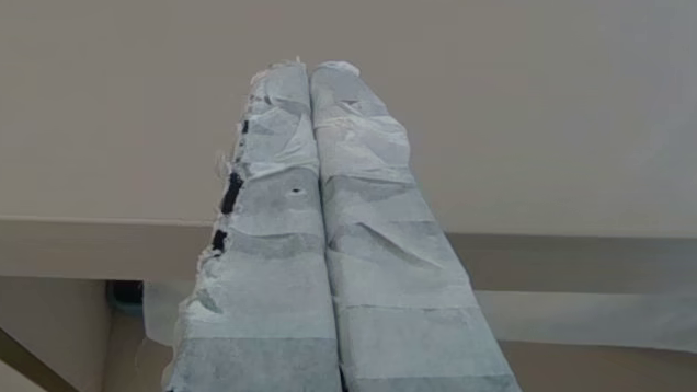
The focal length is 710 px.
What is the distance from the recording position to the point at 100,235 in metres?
0.23

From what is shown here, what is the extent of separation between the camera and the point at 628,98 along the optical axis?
0.890 feet

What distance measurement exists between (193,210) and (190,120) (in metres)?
0.04

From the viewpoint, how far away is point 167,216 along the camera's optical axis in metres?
0.23

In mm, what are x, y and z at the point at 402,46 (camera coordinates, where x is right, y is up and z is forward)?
(20, 57, 271)

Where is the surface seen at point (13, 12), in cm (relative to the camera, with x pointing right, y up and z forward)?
(-13.1, 7.1, 25.9)

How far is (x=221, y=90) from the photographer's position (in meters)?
0.25

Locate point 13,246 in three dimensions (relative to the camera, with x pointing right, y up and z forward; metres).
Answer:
(-0.118, -0.019, 0.241)

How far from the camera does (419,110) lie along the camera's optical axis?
26.0 cm

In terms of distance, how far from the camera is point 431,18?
0.28 meters

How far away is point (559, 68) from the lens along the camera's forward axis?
0.27 metres

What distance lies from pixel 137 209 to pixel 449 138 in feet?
0.36

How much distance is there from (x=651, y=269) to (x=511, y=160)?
0.06m

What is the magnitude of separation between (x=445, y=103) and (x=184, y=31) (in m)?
0.10

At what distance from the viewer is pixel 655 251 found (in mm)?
254

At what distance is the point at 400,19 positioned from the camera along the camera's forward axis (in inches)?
10.92

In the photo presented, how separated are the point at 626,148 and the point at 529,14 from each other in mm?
64

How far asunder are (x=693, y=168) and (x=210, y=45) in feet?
0.57
